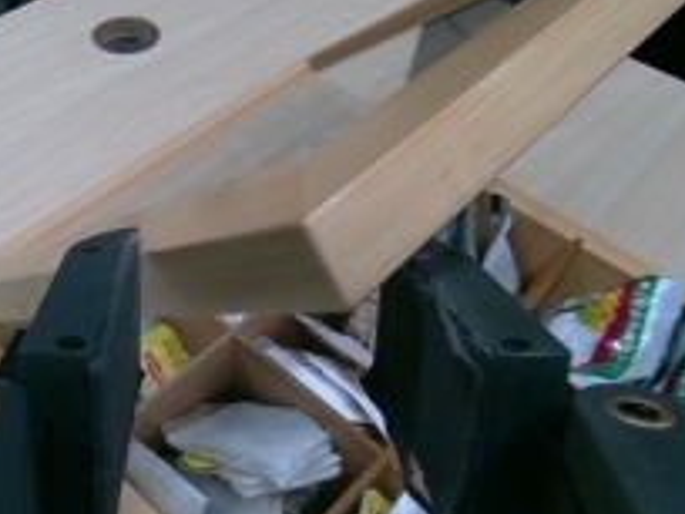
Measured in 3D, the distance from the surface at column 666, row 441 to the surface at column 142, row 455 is 19.7 centimetres.
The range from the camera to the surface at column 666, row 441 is 7.1 centimetres.
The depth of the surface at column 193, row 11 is 54.4 centimetres.
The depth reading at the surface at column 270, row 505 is 24.3 centimetres.
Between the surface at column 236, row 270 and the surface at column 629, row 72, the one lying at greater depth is the surface at column 629, row 72.
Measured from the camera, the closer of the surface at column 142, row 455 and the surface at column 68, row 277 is the surface at column 68, row 277.
